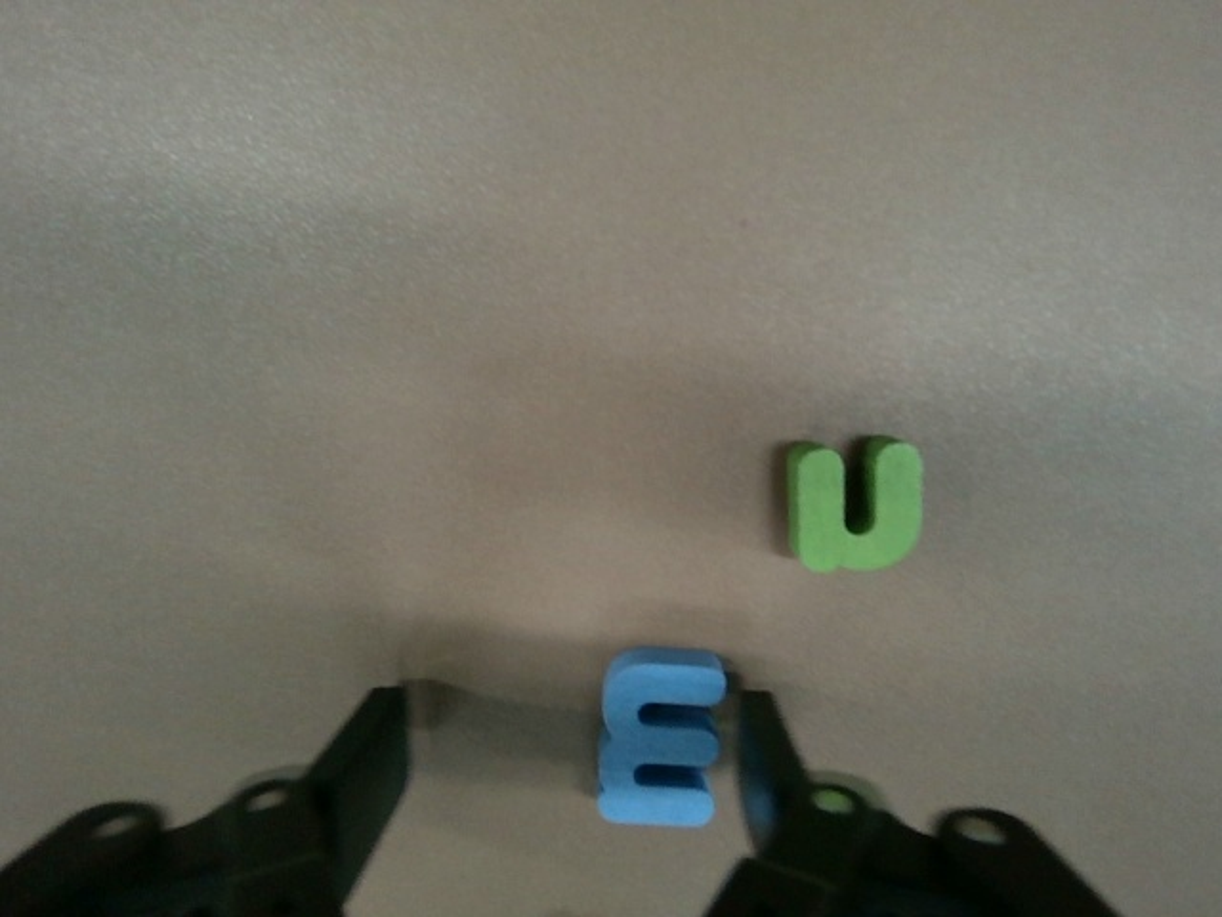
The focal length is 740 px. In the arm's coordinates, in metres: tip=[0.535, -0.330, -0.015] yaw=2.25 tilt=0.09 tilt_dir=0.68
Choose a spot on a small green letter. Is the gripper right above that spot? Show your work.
Small green letter: pixel (825, 543)
Where the gripper would land: (570, 746)
Error right in the picture: about 0.050 m
Error up in the picture: about 0.051 m
Picture right, in the arm's axes = (cos(yaw), sin(yaw)) = (cos(2.25), sin(2.25)) = (-0.628, 0.778)
Picture up, in the arm's axes = (-sin(yaw), cos(yaw)) = (-0.778, -0.628)
Move = error right * picture right + error up * picture up = 0.050 * (-0.628, 0.778) + 0.051 * (-0.778, -0.628) = (-0.071, 0.007) m
Target = tip + move = (0.535, -0.330) + (-0.071, 0.007) = (0.464, -0.323) m
Distance to move = sqrt((-0.071)^2 + 0.007^2) = 0.071 m
Lined up (within 0.02 m)? 0.071 >= 0.02, so no
